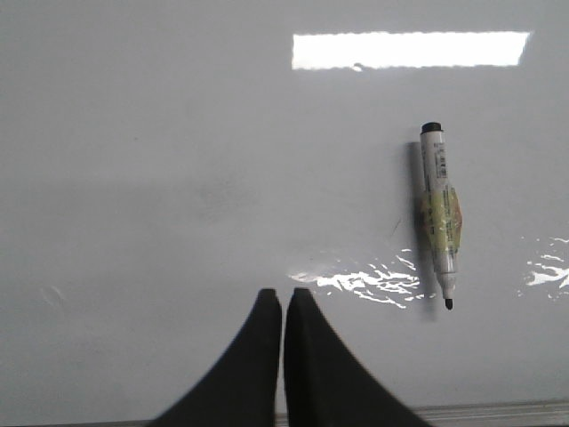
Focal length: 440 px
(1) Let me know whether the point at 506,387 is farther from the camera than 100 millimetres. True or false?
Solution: true
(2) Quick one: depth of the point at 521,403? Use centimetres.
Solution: 31.5 centimetres
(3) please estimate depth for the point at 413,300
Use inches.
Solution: 12.5 inches
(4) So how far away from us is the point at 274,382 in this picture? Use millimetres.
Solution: 73 millimetres
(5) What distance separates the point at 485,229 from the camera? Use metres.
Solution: 0.328 metres
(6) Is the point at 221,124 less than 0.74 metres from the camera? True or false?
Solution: true
